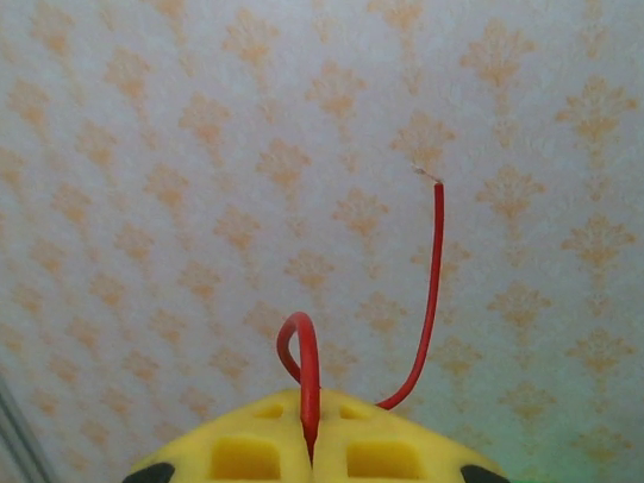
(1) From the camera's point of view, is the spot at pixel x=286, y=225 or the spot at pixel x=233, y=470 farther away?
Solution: The spot at pixel x=286, y=225
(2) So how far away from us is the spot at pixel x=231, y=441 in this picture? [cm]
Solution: 7.1 cm
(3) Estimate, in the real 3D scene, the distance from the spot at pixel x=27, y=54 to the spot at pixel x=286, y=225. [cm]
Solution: 33.9 cm
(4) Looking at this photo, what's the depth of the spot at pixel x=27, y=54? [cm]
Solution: 49.8 cm
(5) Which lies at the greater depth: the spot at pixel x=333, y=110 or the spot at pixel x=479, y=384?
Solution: The spot at pixel x=479, y=384
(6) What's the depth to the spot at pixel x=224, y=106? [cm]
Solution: 46.9 cm
